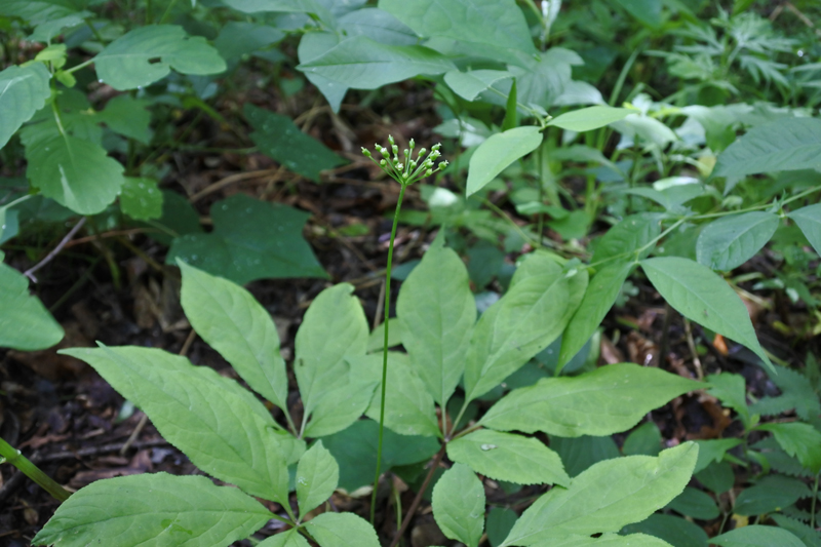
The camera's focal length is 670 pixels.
Sanity check: how long is the green flower stalk at (405, 179) really?
Answer: 0.164m.
longest dimension the broad green leaf at (198, 415)
Answer: 0.120m.
The broad green leaf at (198, 415) — depth?
Answer: 0.315m.
